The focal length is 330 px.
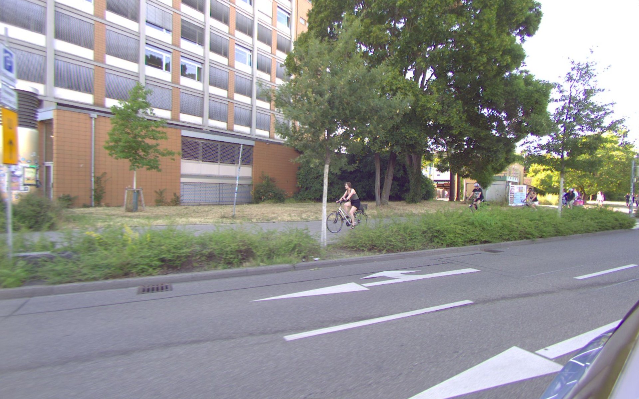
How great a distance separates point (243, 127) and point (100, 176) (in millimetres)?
24026

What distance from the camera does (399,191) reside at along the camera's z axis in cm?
3038

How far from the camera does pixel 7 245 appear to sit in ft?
18.1

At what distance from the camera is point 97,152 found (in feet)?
57.9

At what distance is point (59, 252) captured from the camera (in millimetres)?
5761

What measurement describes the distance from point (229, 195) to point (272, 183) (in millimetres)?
3294

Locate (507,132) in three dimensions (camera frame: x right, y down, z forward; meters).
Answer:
(12.20, -3.84, 21.00)

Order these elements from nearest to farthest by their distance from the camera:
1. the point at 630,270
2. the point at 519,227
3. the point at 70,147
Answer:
the point at 630,270 < the point at 519,227 < the point at 70,147

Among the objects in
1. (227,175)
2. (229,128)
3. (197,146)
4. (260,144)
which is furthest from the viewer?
(229,128)

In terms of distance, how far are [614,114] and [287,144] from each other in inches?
500

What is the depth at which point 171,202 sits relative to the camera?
2068 cm

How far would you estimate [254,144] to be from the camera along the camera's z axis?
2534 cm

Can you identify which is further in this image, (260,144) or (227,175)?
(260,144)

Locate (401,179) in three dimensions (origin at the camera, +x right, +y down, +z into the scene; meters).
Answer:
(8.29, -1.55, 31.70)

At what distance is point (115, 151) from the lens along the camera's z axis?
13.5 meters

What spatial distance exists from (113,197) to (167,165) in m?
3.53

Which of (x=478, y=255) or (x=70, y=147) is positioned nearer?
(x=478, y=255)

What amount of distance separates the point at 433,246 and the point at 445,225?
2.57ft

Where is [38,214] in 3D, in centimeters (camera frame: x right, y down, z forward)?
(-840, 55, 1002)

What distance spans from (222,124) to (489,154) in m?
28.6

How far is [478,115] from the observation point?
19.4 meters

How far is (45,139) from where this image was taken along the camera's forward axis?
1797 cm

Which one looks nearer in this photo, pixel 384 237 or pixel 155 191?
pixel 384 237
